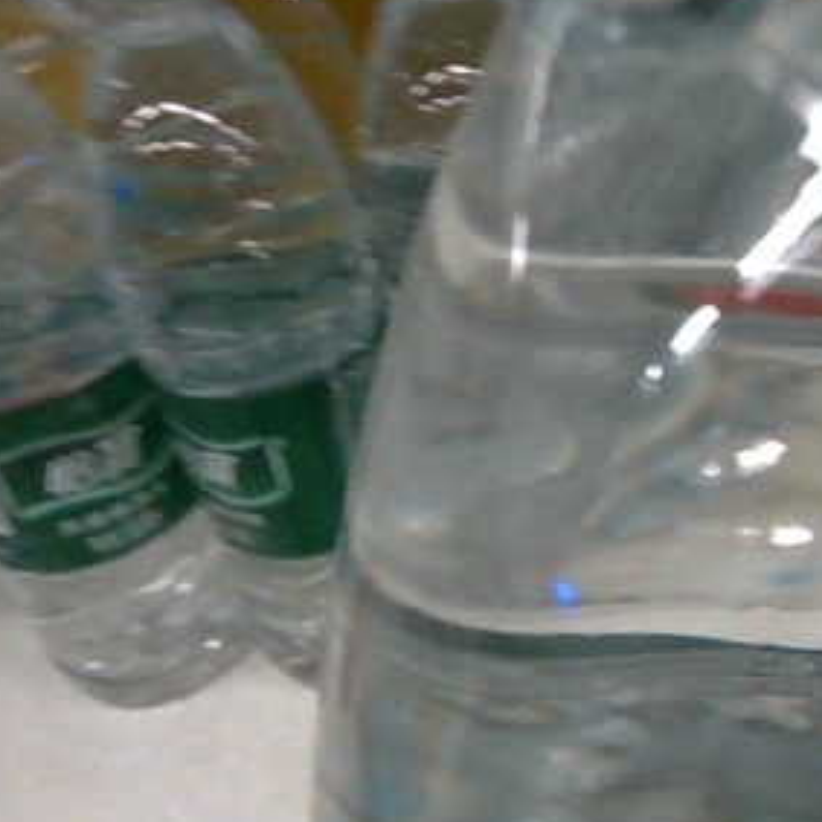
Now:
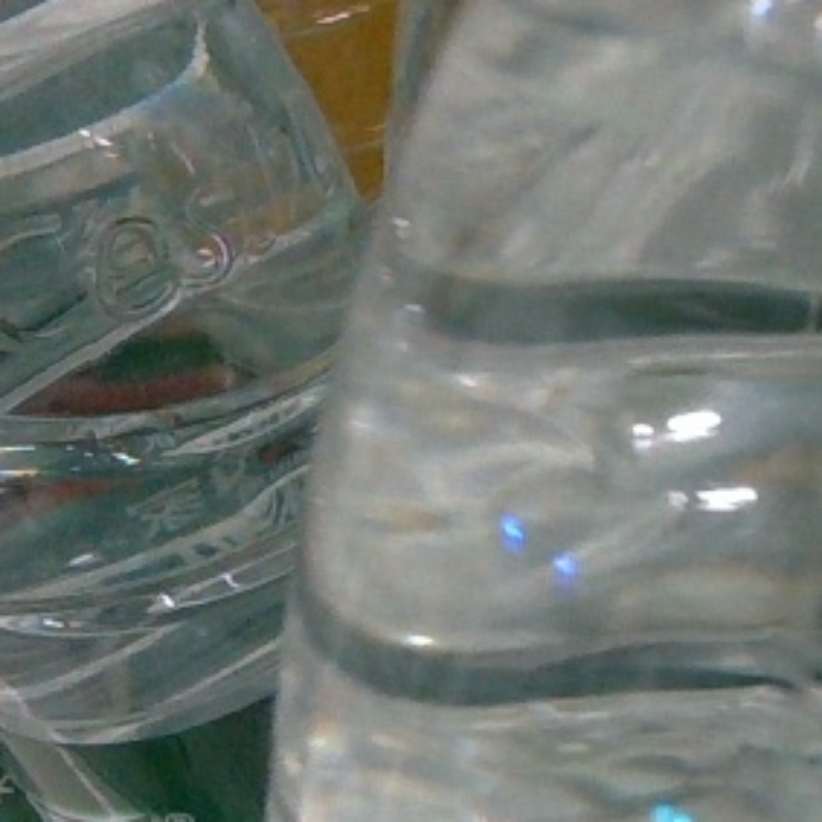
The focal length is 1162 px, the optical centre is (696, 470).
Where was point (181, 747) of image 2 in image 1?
[284, 395]
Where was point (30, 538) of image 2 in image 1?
[219, 302]
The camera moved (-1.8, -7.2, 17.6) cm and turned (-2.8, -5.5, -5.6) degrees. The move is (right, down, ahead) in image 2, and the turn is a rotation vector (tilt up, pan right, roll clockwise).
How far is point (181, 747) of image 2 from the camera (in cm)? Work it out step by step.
Same point in image 1: (284, 395)
Lens distortion: small
With the camera's turn undone = (284, 395) rotated by (2.8, 5.5, 5.6) degrees = (416, 307)
Parallax in y = 307 - 747 = -440 px
Pixels from centre = 307 - 470 = -163 px
Depth = (focal length * move down - pixels from centre * move ahead) / parallax = (1162 * (-7.2) - (-163) * 17.6) / (-440) = (-8366.4 - (-2868.8)) / (-440) = -5497.6 / (-440) = 12.5 cm
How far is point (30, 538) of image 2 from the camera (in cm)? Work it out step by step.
Same point in image 1: (219, 302)
Lens distortion: small
With the camera's turn undone = (219, 302) rotated by (2.8, 5.5, 5.6) degrees = (362, 211)
Parallax in x = 362 - 30 = 332 px
Pixels from centre = 362 - 696 = -334 px
Depth = (focal length * move right - pixels from centre * move ahead) / parallax = (1162 * (-1.8) - (-334) * 17.6) / 332 = (-2091.6 - (-5878.4)) / 332 = 3786.8 / 332 = 11.4 cm
